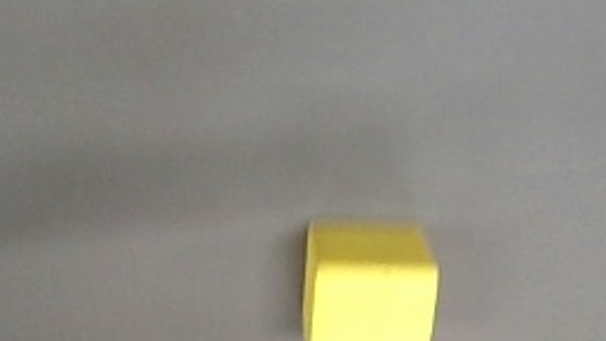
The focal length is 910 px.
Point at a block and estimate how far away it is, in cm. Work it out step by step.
Location: (367, 304)
Opposite edges: (304, 303), (438, 303)
Span in pixels = 438 - 304 = 134 px
True span ≈ 5.4 cm
Distance = focal length × true span / span in pixels = 910 × 5.4 / 134 = 36.7 cm
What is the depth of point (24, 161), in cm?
39.5
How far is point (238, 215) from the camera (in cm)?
40.6
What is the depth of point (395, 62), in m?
0.38
